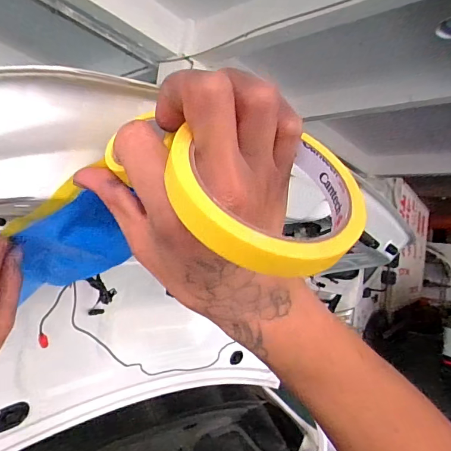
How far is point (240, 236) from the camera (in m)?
0.17
